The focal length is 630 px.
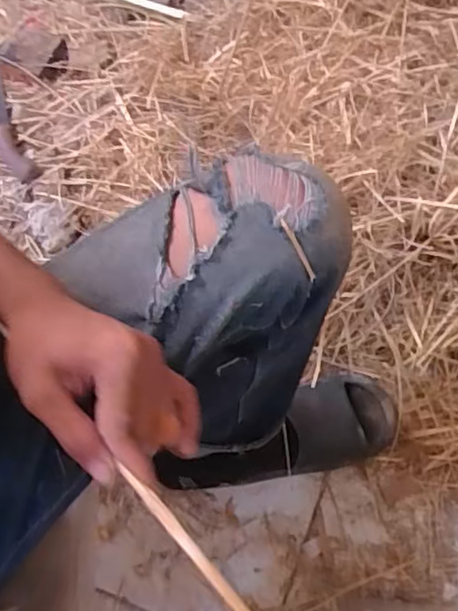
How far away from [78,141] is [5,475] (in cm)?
71.6

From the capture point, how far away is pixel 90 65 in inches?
45.84

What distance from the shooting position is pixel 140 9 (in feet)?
4.019

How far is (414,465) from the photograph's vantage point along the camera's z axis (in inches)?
32.97

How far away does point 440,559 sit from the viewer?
0.793 meters

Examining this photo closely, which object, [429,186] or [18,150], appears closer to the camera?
[429,186]

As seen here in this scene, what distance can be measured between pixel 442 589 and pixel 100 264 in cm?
62.3

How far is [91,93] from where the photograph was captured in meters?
1.130

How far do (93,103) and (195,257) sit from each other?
799 mm

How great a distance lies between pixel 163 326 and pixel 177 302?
0.069ft

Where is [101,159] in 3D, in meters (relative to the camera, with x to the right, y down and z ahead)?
(-0.212, -0.241, 1.054)

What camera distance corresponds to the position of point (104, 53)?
117.9 centimetres

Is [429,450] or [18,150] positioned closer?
[429,450]

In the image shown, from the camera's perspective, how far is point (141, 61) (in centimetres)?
109.2

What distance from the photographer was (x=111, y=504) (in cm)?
86.1

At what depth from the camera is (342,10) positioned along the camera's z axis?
860 mm

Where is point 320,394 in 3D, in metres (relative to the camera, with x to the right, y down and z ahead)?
(0.124, 0.121, 0.848)

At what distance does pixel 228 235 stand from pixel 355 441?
1.608 ft

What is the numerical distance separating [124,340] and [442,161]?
49.9cm

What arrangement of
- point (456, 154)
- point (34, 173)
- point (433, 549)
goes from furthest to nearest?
point (34, 173), point (433, 549), point (456, 154)

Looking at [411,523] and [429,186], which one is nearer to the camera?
[429,186]

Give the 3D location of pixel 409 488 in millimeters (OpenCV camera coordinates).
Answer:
(244, 247, 837)

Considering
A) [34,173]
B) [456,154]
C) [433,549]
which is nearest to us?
[456,154]
